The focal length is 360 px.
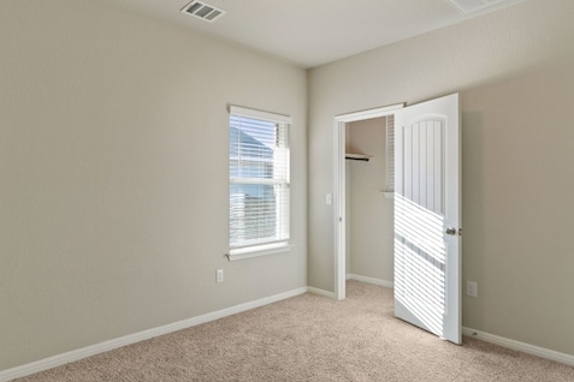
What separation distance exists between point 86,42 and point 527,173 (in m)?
3.56

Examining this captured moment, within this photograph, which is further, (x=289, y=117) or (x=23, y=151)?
(x=289, y=117)

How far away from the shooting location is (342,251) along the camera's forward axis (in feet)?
14.1

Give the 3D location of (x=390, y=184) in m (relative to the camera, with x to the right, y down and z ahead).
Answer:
(1.38, -0.09, 5.04)

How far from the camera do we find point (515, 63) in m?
3.02

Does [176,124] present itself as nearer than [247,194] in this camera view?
Yes

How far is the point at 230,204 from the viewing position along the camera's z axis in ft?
12.2

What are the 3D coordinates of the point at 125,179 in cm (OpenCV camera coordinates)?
(-133, -9, 290)

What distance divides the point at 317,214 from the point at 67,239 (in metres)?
2.73

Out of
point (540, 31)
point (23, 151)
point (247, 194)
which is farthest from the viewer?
point (247, 194)

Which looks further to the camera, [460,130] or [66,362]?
[460,130]

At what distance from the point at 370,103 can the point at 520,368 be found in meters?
2.63

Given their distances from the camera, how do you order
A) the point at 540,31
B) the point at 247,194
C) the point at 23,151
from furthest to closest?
the point at 247,194 > the point at 540,31 > the point at 23,151

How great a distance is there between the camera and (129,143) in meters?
2.92

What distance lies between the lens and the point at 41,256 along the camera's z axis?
2.46 m

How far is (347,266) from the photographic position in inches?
211

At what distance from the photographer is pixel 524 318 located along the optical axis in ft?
9.91

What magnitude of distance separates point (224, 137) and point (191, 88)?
0.57 m

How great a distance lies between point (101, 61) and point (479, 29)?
313cm

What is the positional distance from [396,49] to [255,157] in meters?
1.81

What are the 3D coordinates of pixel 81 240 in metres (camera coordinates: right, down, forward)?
(-1.56, 0.38, 2.66)

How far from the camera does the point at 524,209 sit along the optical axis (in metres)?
3.01

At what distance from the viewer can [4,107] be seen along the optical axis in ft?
7.51
